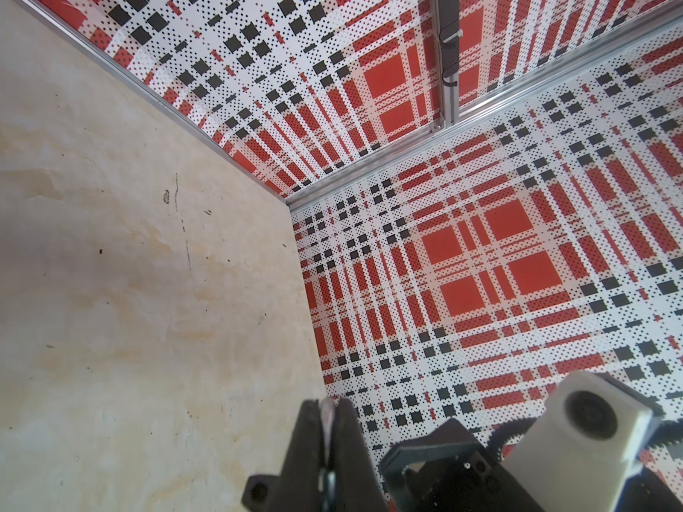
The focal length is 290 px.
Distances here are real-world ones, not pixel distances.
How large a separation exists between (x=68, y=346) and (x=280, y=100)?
492 mm

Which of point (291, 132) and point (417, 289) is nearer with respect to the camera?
point (291, 132)

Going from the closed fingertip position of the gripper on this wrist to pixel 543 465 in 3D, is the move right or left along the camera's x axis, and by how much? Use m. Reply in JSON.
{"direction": "right", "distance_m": 0.119}

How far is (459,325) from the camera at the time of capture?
0.629 metres

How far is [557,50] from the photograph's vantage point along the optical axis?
62.1cm

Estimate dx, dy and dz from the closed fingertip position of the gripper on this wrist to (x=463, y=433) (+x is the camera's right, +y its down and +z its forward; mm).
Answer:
(81, 53, 90)

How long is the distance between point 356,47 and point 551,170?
46.6cm

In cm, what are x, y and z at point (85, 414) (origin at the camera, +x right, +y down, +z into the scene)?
(-21.6, 12.5, 23.1)

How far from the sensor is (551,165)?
63.2 cm

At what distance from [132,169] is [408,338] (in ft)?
1.923

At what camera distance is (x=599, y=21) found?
583 millimetres

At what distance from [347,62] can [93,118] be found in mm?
400

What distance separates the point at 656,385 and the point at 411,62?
0.667 metres

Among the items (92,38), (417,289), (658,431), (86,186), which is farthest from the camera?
(417,289)

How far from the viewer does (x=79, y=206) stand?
27.8 cm

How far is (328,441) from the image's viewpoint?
78 millimetres

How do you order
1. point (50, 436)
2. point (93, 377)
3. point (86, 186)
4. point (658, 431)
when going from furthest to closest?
point (86, 186) → point (93, 377) → point (50, 436) → point (658, 431)

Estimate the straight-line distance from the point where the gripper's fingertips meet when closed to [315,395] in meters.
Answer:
0.532

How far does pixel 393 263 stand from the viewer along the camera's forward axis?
70.6 cm

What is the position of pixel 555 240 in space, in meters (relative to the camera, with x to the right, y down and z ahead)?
(0.424, -0.029, 0.601)

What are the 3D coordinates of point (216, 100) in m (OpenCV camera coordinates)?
(-0.234, -0.271, 0.520)

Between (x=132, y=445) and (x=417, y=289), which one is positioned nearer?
(x=132, y=445)

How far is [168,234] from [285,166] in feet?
1.291

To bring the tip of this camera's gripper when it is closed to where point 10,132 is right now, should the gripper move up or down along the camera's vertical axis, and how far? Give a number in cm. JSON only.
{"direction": "up", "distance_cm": 15.4}

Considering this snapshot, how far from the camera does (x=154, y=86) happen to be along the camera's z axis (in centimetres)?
45.6

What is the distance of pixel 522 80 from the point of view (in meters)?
0.659

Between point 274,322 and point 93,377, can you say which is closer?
point 93,377
